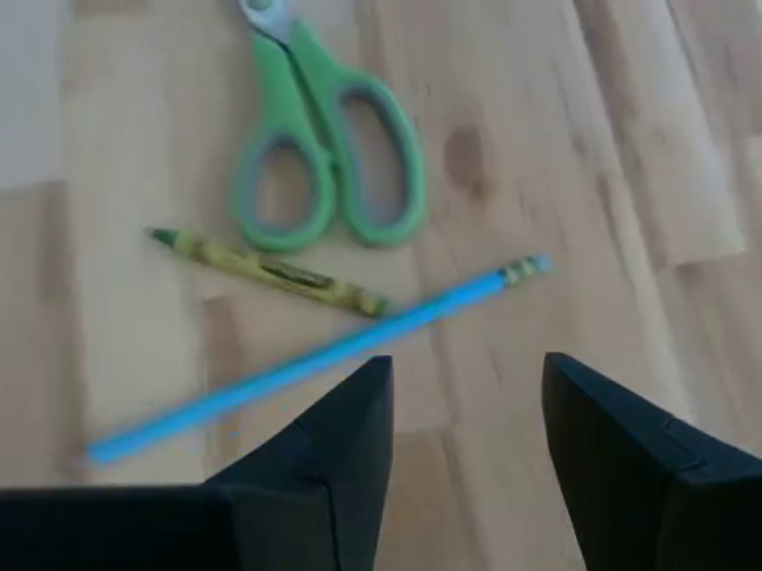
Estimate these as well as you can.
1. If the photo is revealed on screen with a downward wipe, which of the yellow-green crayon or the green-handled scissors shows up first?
the green-handled scissors
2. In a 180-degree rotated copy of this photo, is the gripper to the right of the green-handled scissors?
no
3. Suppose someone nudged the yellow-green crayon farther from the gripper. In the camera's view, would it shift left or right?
left
